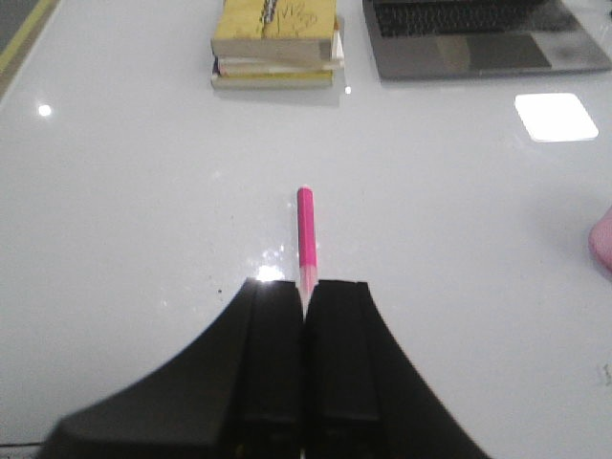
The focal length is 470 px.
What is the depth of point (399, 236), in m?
0.45
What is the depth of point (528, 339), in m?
0.38
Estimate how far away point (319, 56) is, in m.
0.56
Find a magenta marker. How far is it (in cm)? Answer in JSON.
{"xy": [304, 193], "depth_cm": 46.1}
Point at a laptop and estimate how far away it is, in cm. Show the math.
Position in the image: (424, 38)
Edge pixels: (370, 39), (592, 39)
Apparent size = 592 - 370 = 222 px
True size ≈ 30.0 cm
Distance = focal length · true size / apparent size = 470 · 30.0 / 222 = 63.5 cm
